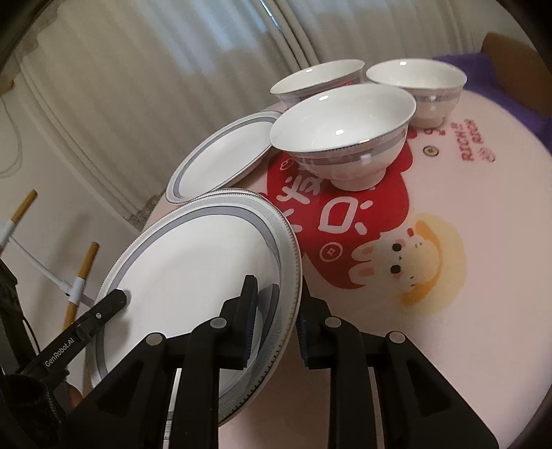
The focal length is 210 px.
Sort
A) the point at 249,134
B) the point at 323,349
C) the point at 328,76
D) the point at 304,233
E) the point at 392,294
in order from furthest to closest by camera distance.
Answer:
the point at 249,134 → the point at 328,76 → the point at 304,233 → the point at 392,294 → the point at 323,349

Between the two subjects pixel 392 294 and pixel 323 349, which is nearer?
pixel 323 349

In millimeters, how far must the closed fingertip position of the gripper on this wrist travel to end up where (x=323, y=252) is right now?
39

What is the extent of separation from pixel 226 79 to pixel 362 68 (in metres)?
0.816

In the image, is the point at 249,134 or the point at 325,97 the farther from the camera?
the point at 249,134

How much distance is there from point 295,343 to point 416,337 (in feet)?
0.215

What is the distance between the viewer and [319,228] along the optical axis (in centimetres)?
14.6

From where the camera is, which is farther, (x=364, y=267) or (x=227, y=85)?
(x=227, y=85)

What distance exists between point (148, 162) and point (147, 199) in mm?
256

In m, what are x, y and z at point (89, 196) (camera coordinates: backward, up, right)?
(-1.047, 0.206, -1.227)

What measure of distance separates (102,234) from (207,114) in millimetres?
1050

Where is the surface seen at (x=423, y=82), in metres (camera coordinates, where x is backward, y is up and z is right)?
(-0.150, 0.162, 0.171)

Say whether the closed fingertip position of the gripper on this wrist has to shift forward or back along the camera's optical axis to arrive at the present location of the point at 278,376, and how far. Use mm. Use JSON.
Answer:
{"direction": "back", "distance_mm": 33}

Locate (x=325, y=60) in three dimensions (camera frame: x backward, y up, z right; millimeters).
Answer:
(-715, 743, 247)

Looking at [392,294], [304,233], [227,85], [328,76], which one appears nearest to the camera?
[392,294]

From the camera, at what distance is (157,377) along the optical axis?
1.86 inches

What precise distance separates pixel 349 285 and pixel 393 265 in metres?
0.028

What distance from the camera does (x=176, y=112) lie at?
821 millimetres

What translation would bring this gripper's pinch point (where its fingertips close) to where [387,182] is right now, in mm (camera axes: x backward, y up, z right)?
(-12, 70, 87)

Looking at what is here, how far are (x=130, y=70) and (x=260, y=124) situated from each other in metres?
0.872

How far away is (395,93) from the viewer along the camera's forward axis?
0.374 ft

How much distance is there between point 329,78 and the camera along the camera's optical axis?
23.2cm

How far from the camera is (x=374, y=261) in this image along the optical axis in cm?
11.3

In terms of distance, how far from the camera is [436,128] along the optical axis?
14.6cm

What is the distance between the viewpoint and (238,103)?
0.847m

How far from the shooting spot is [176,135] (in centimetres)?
90.4

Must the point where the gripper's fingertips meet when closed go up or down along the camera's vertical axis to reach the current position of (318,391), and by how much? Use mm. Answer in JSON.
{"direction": "down", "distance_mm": 46}
